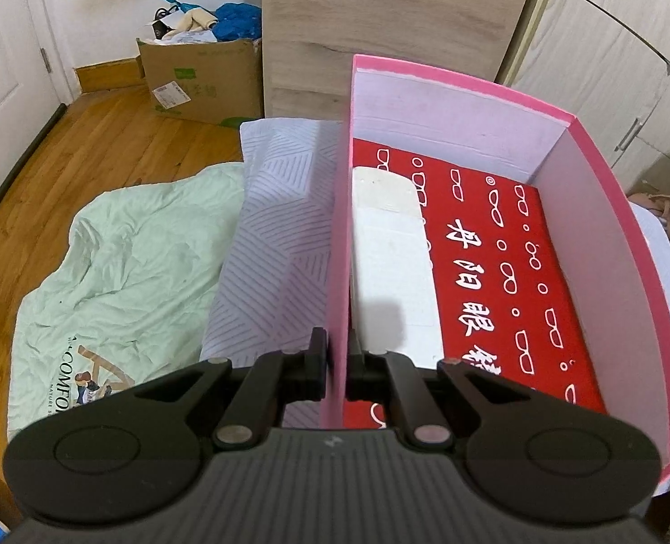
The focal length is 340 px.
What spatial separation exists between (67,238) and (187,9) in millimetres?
697

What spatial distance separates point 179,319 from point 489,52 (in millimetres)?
750

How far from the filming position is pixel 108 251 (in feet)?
1.857

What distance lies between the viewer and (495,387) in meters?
0.074

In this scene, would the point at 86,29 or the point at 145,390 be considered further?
the point at 86,29

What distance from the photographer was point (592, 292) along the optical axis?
0.692 ft

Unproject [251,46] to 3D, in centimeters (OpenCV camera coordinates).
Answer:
(-17.8, -47.9, 58.8)

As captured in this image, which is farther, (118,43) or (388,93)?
(118,43)

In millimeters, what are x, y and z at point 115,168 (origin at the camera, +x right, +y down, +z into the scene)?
(-590, -274, 738)

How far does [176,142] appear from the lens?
0.791 meters

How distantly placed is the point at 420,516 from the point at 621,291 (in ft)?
0.787

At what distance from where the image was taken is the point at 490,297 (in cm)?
23.0

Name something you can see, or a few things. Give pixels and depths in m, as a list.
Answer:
- wooden plank floor [115, 133]: 0.802 m
- open pink cardboard box [607, 269]: 0.196 m
- crumpled pale green printed cover [115, 273]: 0.554 m

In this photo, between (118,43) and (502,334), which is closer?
(502,334)

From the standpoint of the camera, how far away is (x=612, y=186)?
18.9 cm

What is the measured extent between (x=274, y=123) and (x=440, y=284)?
0.246 metres

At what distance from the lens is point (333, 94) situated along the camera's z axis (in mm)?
621

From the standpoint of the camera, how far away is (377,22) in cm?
47.0
